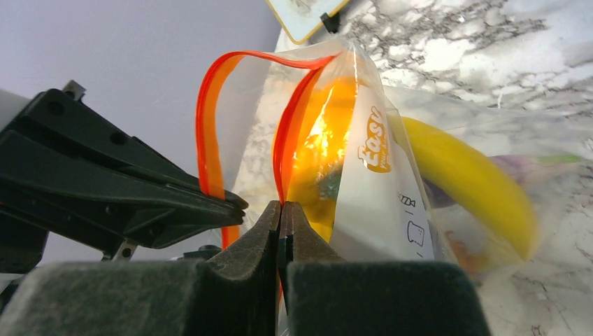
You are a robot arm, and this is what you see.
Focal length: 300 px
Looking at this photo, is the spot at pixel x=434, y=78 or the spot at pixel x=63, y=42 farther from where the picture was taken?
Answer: The spot at pixel x=63, y=42.
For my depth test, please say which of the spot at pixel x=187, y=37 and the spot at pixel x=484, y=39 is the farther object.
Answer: The spot at pixel x=187, y=37.
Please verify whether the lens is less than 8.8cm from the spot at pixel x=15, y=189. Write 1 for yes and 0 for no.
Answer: 0
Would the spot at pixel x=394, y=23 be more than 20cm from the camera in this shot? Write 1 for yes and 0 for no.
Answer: 1
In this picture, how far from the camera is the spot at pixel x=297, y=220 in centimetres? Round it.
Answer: 11cm.
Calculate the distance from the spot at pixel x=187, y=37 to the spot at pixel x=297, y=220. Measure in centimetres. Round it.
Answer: 66cm.
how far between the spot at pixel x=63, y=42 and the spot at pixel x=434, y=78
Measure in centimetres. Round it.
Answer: 63cm.
